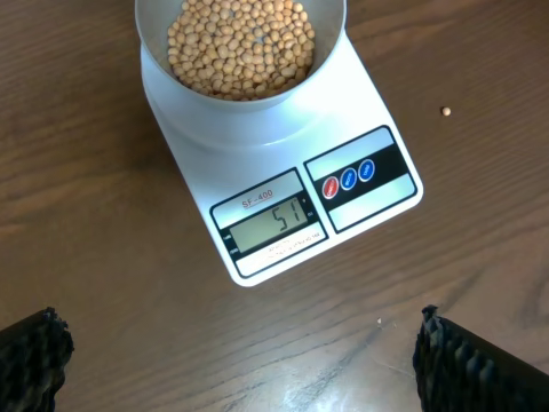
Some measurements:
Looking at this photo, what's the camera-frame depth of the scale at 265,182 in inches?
10.2in

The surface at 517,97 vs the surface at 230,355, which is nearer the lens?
the surface at 230,355

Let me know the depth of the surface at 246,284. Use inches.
10.0in

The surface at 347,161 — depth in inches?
10.5in

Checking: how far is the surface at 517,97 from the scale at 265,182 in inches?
8.4in

